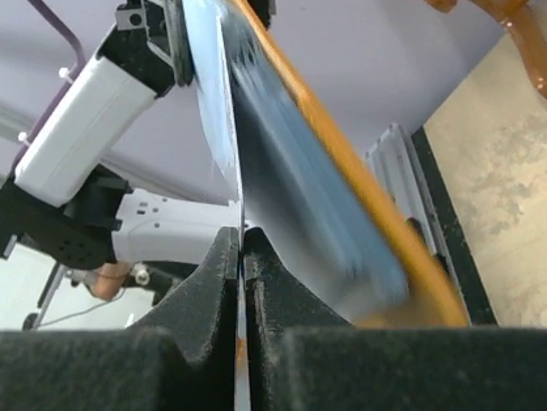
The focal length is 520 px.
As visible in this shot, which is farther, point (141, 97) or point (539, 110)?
point (539, 110)

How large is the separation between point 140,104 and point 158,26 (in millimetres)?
158

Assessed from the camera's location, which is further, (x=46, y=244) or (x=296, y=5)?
(x=296, y=5)

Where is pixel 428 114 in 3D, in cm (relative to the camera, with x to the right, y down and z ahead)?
(23.1, -13.6, 77.3)

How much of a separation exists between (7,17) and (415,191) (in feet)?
1.95

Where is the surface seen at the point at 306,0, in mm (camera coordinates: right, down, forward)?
(43, -266, 657)

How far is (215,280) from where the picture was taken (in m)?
0.10

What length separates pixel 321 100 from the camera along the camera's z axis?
76.4 centimetres

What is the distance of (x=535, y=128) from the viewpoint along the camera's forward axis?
0.53 m

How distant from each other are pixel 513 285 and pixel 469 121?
0.777 feet

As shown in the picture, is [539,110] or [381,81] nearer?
[539,110]

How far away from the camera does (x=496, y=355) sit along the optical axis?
0.03 metres

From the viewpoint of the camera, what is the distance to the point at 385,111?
775mm

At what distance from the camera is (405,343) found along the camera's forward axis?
0.113 feet

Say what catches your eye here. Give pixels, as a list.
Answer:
- credit card [227, 160]

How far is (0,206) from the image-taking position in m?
0.47

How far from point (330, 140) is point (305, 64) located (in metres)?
0.63

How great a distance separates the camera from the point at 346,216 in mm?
126
